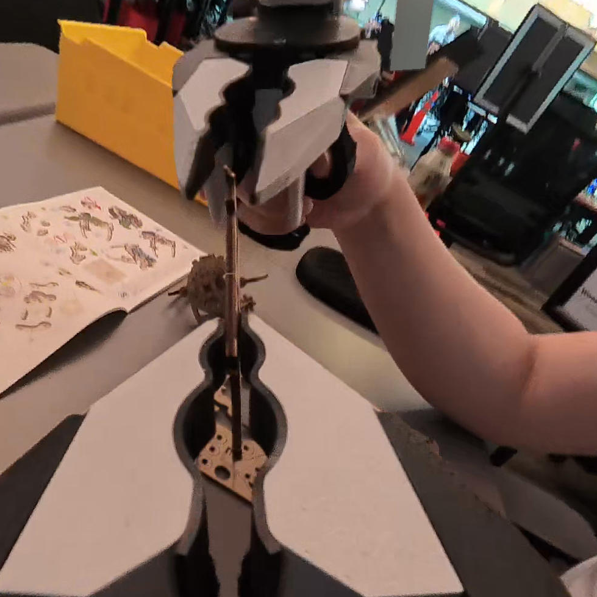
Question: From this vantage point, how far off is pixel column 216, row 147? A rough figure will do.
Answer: 8 in

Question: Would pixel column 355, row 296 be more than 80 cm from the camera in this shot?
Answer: no

